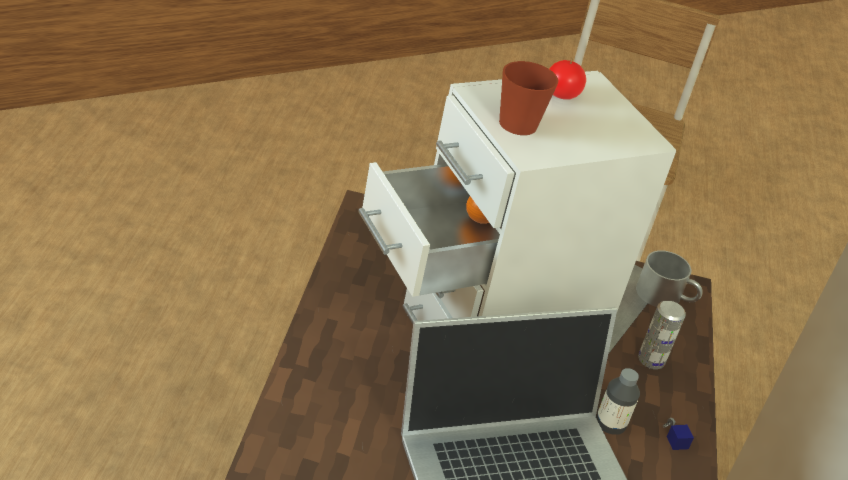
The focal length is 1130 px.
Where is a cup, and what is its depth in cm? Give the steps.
Pixel: (522, 101)
Opposite edges: (526, 134), (531, 62)
Span in pixels = sqrt((531 - 526)^2 + (134 - 62)^2) = 72 px
True span ≈ 11.5 cm
Depth = focal length * true span / span in pixels = 1130 * 11.5 / 72 = 180.5 cm
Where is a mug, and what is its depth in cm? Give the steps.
Pixel: (665, 279)
Opposite edges: (638, 281), (690, 274)
Span in pixels = sqrt((690 - 638)^2 + (281 - 274)^2) = 52 px
True span ≈ 11.1 cm
Depth = focal length * true span / span in pixels = 1130 * 11.1 / 52 = 241.2 cm
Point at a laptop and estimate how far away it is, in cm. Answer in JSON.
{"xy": [509, 397], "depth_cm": 190.7}
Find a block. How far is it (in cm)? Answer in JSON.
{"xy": [680, 437], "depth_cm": 195.3}
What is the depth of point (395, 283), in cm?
219.3
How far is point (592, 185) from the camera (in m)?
1.771
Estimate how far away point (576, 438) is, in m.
1.935
